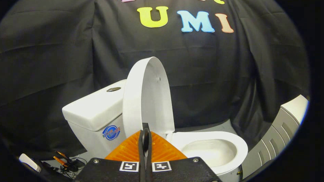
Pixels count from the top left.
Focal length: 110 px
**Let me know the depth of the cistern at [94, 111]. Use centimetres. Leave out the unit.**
19.4

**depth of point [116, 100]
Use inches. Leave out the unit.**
10.2

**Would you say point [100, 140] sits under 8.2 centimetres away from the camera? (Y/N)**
N

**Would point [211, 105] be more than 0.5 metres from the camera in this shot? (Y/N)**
Y

